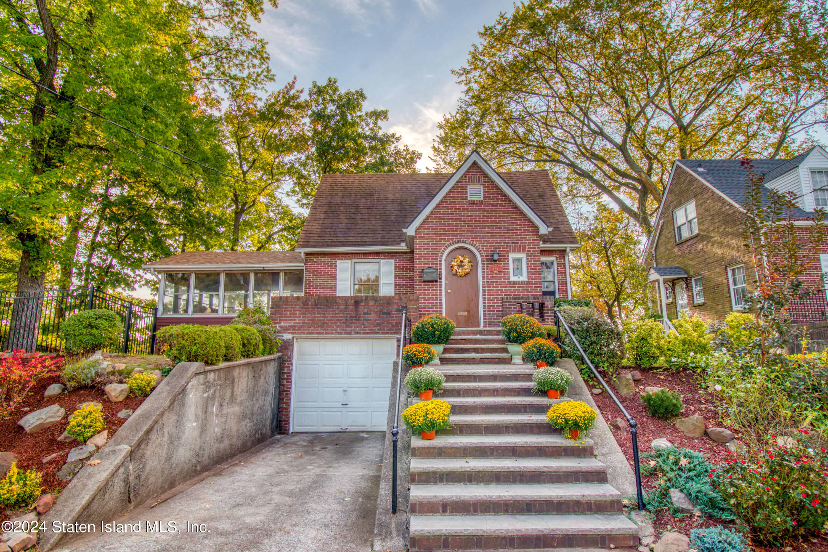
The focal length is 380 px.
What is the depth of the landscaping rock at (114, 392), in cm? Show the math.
Endpoints: (103, 389), (128, 389)
Actual size ≈ 35.9 cm
Apparent size = 128 − 103 = 25 px
Depth = focal length × actual size / apparent size = 380 × 35.9 / 25 = 545.7 cm
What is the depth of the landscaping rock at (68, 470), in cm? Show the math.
Endpoints: (79, 459), (59, 480)
Actual size ≈ 33.4 cm
Apparent size = √((79 − 59)² + (480 − 459)²) = 29 px
Depth = focal length × actual size / apparent size = 380 × 33.4 / 29 = 437.7 cm
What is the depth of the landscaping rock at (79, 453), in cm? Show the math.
Endpoints: (67, 457), (96, 449)
Actual size ≈ 36.6 cm
Apparent size = √((96 − 67)² + (457 − 449)²) = 30 px
Depth = focal length × actual size / apparent size = 380 × 36.6 / 30 = 463.6 cm
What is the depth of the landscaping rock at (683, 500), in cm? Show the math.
Endpoints: (669, 489), (692, 512)
Actual size ≈ 36.1 cm
Apparent size = √((692 − 669)² + (512 − 489)²) = 33 px
Depth = focal length × actual size / apparent size = 380 × 36.1 / 33 = 415.7 cm
